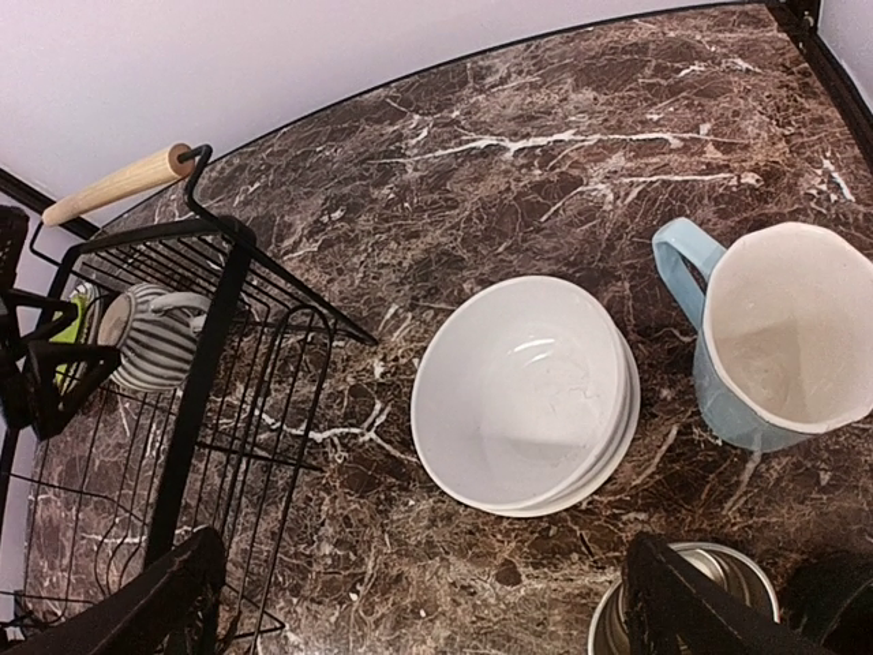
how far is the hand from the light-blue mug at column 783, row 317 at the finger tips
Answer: 218 mm
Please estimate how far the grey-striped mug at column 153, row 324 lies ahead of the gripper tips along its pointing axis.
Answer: 254 mm
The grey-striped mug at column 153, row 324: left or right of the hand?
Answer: Left
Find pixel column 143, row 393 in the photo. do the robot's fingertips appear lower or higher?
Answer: Lower
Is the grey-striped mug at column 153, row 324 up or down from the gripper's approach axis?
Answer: Down
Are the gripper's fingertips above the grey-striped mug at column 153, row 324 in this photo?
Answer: No
